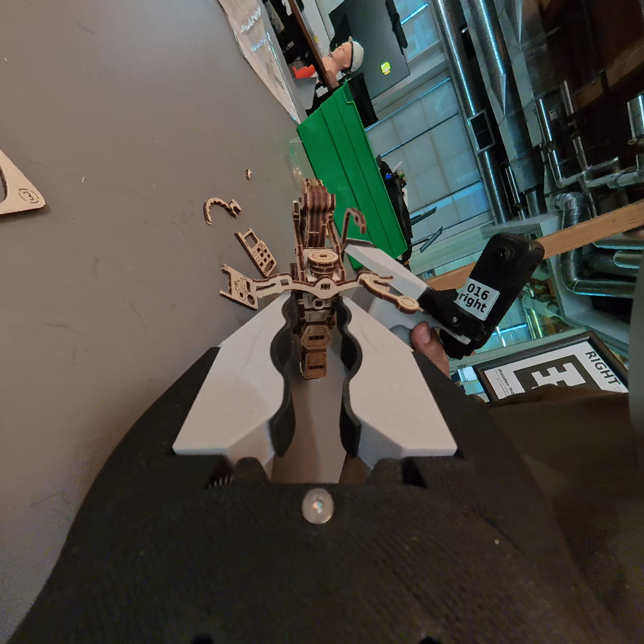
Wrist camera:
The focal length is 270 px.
viewer distance to the green bin seen at x=348, y=174 (m) = 0.46
distance from the wooden motorcycle model seen at x=315, y=278 to the green bin seen at x=348, y=174 (m) = 0.41
the point at x=465, y=335 distance from viewpoint (m) = 0.23
the point at x=215, y=62 distance to camera (m) = 0.26
